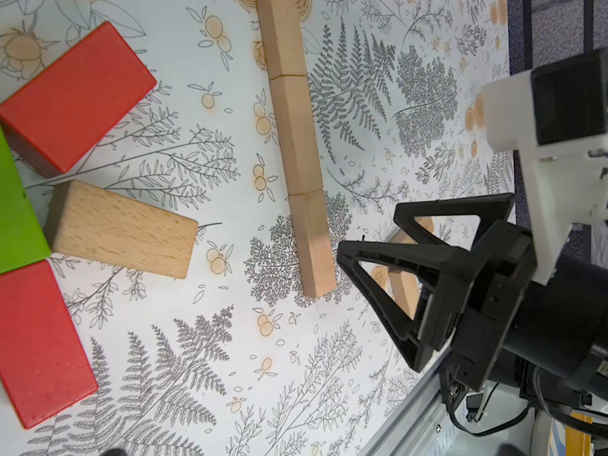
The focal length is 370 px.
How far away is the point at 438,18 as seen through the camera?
0.437m

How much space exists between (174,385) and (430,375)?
1.121ft

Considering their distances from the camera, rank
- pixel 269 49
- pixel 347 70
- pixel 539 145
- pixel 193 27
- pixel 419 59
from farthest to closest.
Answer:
pixel 419 59 > pixel 347 70 > pixel 269 49 > pixel 193 27 > pixel 539 145

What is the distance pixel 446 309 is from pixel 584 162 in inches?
3.28

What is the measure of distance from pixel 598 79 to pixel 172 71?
0.201 metres

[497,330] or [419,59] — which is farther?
[419,59]

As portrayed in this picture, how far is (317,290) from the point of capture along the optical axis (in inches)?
10.97

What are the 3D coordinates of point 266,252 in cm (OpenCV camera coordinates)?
(-2.6, 1.7, 26.0)

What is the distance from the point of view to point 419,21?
1.333 feet

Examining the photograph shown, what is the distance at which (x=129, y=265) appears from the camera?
0.550 feet

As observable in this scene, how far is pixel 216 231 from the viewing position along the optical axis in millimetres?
233

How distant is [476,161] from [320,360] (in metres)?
0.376

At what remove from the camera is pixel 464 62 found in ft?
1.614

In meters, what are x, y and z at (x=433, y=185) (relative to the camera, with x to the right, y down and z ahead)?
(0.151, -0.045, 0.437)

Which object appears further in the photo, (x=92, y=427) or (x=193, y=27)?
(x=193, y=27)

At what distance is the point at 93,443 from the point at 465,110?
51.4cm

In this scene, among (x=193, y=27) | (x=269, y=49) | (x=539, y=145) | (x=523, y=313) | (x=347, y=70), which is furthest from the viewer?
(x=347, y=70)

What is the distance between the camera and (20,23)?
16.5cm

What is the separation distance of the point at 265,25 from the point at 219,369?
213mm

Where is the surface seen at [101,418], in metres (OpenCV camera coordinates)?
(-0.104, 0.092, 0.184)

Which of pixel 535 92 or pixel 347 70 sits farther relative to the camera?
pixel 347 70

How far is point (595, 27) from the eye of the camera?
1.964 feet

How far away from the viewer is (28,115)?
142mm
